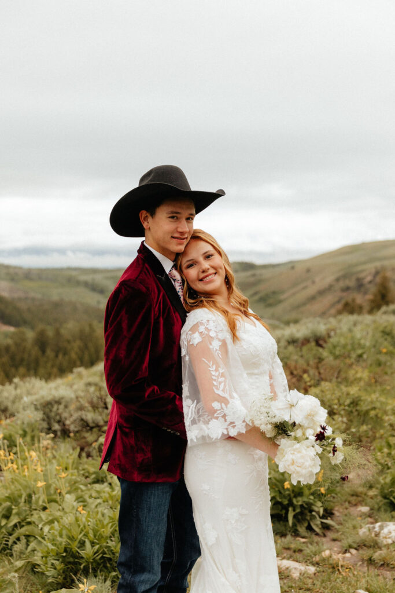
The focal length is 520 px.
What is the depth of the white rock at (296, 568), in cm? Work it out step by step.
Endpoints: (277, 563), (315, 573)
Real size: about 31.4 cm
Apparent size = sqrt((315 - 277)^2 + (573 - 563)^2) = 39 px
Distance from the camera = focal length * real size / apparent size = 520 * 31.4 / 39 = 418.7 cm
